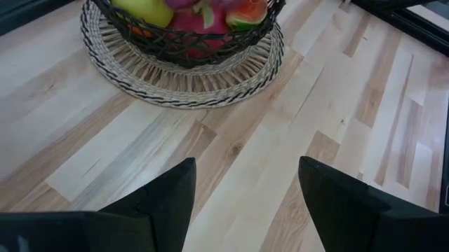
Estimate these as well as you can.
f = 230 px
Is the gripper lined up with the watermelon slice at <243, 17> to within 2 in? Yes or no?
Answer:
no
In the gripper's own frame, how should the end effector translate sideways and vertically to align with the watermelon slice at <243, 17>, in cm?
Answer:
right: 1.0 cm and up: 8.9 cm
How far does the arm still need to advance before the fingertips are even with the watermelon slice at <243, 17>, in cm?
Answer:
approximately 21.4 cm
